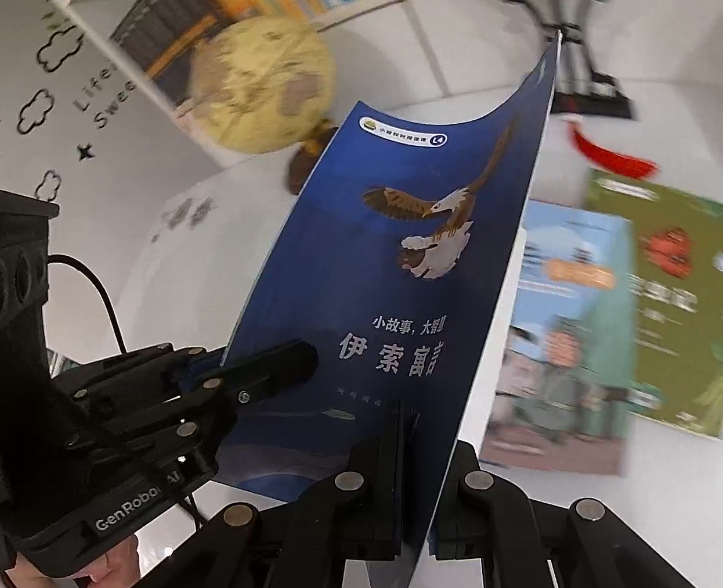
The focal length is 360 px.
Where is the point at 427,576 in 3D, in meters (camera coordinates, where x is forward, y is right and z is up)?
(0.207, 0.044, -0.215)

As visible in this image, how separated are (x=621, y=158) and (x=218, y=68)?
0.456 m

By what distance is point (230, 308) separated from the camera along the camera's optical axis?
474mm

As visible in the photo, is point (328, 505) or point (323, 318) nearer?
point (328, 505)

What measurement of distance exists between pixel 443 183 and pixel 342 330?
9.8 centimetres

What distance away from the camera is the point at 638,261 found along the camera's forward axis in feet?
0.772

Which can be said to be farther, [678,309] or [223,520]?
[678,309]

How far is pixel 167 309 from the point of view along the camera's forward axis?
0.576 meters

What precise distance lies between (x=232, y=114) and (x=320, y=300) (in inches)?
12.34

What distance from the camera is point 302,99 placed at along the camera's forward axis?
374mm

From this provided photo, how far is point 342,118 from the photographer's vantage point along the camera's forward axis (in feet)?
1.871

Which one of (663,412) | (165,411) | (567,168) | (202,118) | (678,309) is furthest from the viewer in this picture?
(202,118)

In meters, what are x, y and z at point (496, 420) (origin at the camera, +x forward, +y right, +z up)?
(0.233, 0.096, -0.091)

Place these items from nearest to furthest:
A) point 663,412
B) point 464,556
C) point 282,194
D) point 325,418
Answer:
1. point 464,556
2. point 325,418
3. point 663,412
4. point 282,194

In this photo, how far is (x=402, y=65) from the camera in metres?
0.455

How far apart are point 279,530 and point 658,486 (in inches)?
10.15

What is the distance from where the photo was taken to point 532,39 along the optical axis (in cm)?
35.2

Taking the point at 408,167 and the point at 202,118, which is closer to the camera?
the point at 408,167

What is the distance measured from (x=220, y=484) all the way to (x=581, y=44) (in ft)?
2.134

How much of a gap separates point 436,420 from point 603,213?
0.275m

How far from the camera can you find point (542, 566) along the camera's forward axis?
43mm

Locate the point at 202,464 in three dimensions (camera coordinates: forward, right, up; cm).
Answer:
(9.5, -5.1, -5.1)

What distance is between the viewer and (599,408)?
0.206 m
